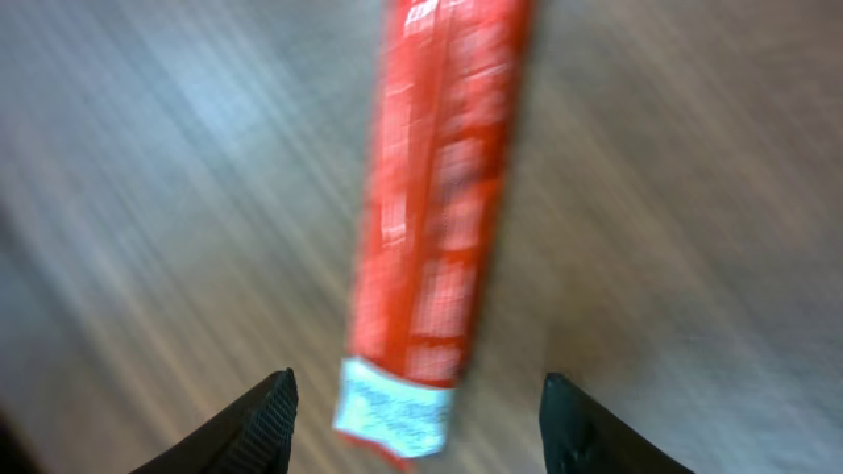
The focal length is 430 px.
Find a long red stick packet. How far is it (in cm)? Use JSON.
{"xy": [455, 38], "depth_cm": 8.7}
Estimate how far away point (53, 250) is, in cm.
15.7
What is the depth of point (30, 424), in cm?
18.7
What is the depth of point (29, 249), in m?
0.162
